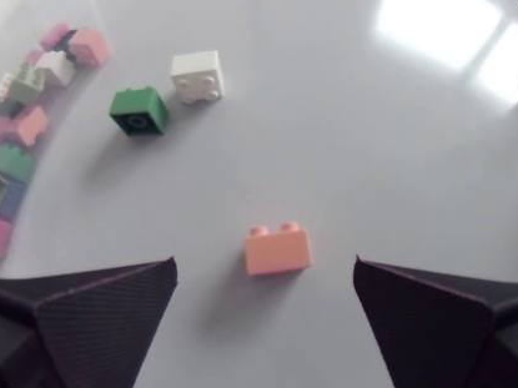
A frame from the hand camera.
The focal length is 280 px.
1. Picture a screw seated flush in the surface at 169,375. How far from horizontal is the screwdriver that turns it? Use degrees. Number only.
90
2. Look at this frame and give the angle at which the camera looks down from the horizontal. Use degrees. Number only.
73
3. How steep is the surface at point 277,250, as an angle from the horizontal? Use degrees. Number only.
2
